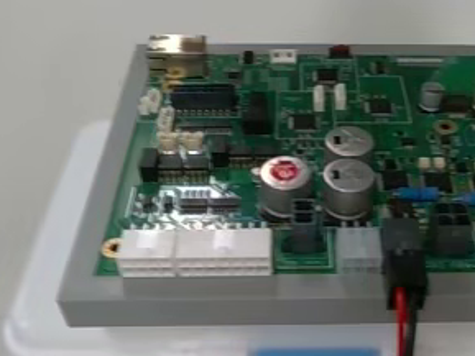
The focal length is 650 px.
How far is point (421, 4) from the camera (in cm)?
68.9
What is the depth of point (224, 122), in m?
0.273
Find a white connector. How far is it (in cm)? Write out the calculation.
Location: (137, 251)
Edges: (119, 252), (173, 252)
Apparent size = 173 - 119 = 54 px
Physical size ≈ 1.8 cm
Depth = focal length * physical size / apparent size = 650 * 1.8 / 54 = 21.7 cm
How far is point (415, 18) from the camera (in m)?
0.667
